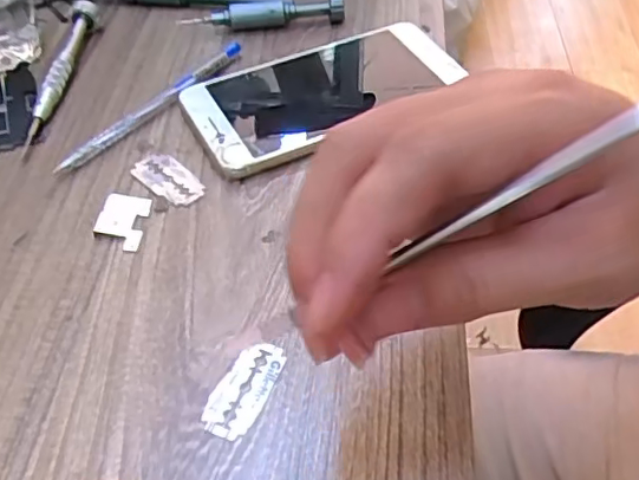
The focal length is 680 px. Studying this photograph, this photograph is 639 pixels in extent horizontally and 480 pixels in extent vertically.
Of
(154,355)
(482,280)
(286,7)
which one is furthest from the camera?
(286,7)

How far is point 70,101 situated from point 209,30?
0.329 feet

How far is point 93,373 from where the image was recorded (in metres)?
0.277

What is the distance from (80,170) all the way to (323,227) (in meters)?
0.217

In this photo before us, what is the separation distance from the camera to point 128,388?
27.2cm

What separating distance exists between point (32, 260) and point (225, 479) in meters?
0.142

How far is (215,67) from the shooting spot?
0.403 m

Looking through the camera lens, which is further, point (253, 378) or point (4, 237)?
point (4, 237)

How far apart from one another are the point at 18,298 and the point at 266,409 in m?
0.125

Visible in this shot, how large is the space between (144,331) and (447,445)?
0.433 ft

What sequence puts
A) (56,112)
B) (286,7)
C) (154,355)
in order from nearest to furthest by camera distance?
(154,355) < (56,112) < (286,7)

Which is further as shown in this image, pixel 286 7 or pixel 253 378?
pixel 286 7

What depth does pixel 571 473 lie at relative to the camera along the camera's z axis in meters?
0.385

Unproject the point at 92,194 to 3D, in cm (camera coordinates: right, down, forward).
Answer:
(-11.4, -2.3, 34.5)

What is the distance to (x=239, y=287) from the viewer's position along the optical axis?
0.302m

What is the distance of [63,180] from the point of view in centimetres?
34.8

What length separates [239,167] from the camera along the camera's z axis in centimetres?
34.2

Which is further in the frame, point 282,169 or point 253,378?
point 282,169

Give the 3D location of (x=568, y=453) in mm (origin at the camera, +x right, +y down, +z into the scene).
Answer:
(144, 124, 391)

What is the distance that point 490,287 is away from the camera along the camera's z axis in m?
0.189

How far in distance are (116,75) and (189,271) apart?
168 mm

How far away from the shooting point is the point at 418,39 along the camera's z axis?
41.5 centimetres

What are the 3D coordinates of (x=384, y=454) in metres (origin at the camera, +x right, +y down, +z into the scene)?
(0.024, 0.079, 0.250)
